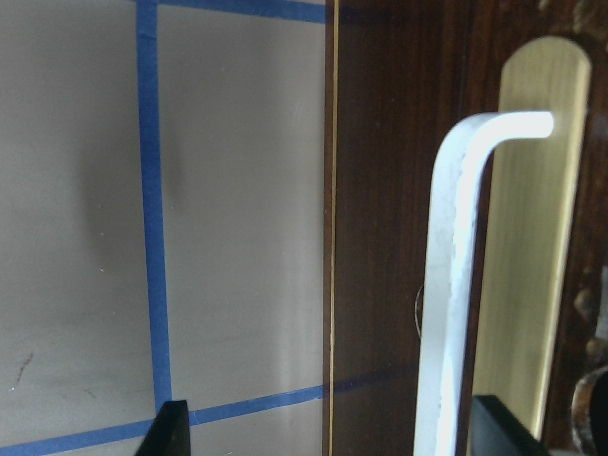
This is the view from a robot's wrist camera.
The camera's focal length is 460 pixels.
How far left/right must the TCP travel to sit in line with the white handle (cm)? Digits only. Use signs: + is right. 3.6
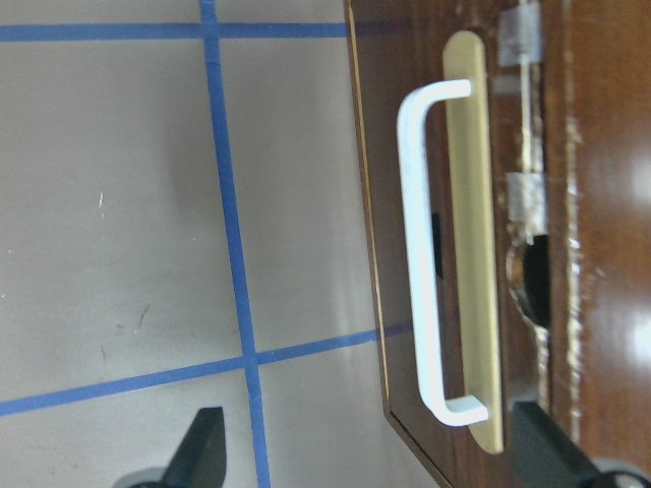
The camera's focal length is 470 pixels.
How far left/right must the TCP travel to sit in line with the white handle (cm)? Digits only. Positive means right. 5.4
